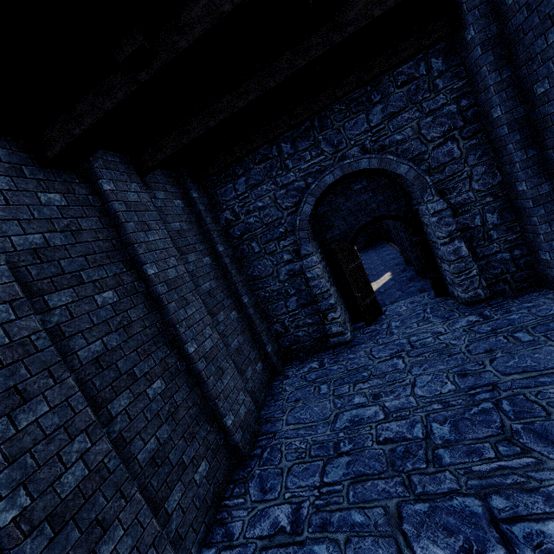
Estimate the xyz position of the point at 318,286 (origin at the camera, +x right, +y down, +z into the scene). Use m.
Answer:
(1.10, 0.26, 7.23)

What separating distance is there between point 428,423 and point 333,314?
3.50 metres

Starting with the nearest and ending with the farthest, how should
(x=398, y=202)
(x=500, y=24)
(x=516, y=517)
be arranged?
(x=516, y=517) → (x=500, y=24) → (x=398, y=202)

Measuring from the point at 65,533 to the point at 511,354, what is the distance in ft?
20.7

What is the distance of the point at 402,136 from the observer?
6227mm

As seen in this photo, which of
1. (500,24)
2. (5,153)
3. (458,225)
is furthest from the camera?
(458,225)

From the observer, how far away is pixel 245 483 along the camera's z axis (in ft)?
15.0

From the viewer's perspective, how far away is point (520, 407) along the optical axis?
12.2ft

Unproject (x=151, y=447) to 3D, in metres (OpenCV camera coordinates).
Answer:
(-1.67, 2.27, 3.68)

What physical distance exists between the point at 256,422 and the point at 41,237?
191 inches

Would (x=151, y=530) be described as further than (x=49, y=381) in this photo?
Yes

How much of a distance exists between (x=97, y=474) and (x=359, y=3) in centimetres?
663

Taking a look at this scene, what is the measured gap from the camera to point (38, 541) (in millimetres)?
2289

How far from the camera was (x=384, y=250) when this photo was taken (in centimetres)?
1758

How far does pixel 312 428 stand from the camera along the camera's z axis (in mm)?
5090

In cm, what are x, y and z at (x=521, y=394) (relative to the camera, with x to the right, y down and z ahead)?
(344, 165, 389)

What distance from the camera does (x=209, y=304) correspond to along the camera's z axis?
20.1 feet

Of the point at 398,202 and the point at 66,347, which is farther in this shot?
the point at 398,202

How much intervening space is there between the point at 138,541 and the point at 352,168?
7.24 meters

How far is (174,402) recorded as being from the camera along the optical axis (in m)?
4.30

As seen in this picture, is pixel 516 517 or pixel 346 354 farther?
pixel 346 354

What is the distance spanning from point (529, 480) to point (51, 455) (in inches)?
188

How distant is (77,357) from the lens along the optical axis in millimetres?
3281
